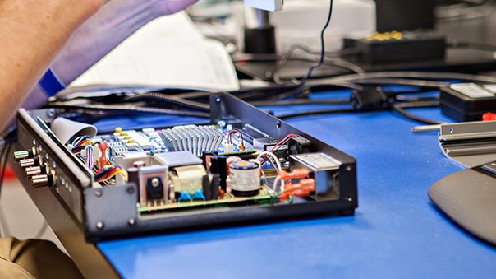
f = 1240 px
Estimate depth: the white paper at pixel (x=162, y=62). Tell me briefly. I'd say 5.8 feet.
